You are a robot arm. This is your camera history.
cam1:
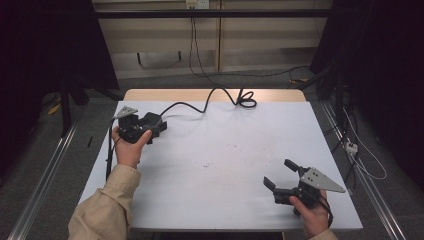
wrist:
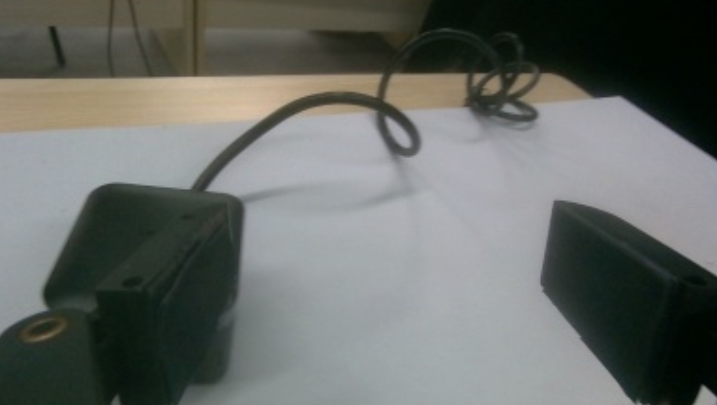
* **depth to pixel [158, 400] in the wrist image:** 0.066 m
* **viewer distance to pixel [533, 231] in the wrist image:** 0.309 m
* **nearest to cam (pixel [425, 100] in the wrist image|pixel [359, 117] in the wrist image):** pixel [359, 117] in the wrist image
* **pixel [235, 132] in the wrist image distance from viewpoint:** 0.298 m
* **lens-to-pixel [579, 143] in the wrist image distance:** 0.437 m
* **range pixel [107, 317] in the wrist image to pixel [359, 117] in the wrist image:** 0.311 m
